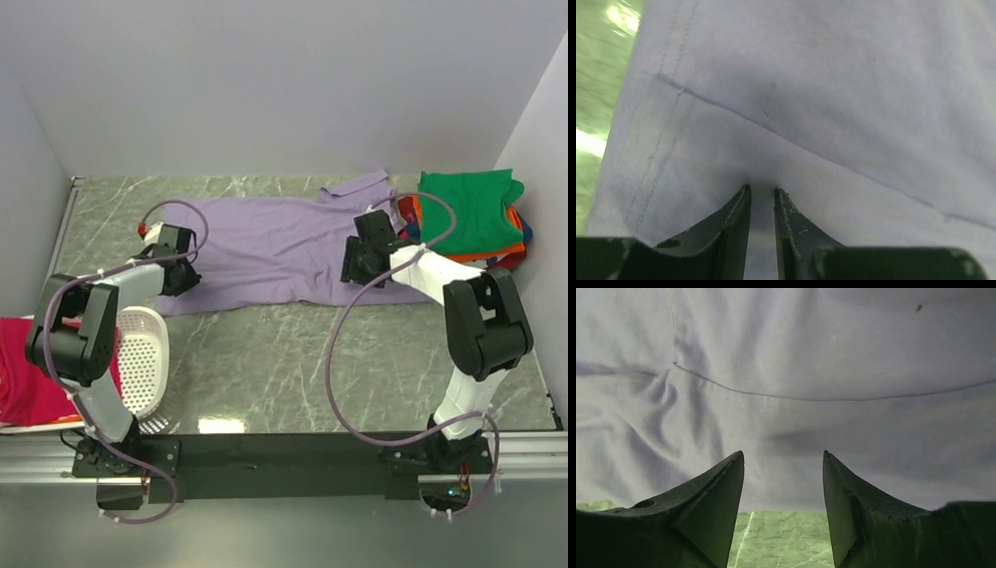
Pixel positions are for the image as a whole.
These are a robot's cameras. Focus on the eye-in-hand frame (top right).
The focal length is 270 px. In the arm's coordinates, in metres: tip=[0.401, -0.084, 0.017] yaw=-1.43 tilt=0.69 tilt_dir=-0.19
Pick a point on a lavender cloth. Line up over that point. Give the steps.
Lavender cloth: at (828, 83)
Spot straight below the gripper: (760, 191)
Gap right in the image: about 0.037 m
Gap up in the image: about 0.059 m
Image right, in the arm's axes = (cos(yaw), sin(yaw)) = (cos(-1.43), sin(-1.43)) = (0.140, -0.990)
Image up, in the arm's axes = (-sin(yaw), cos(yaw)) = (0.990, 0.140)
Move = gap right * image right + gap up * image up = 0.037 * (0.140, -0.990) + 0.059 * (0.990, 0.140) = (0.064, -0.028) m
Target = tip + move = (0.401, -0.084) + (0.064, -0.028) = (0.465, -0.112) m
Distance to move = sqrt(0.064^2 + (-0.028)^2) = 0.070 m
Lined up to begin with (within 0.02 m)? 0.070 >= 0.02, so no
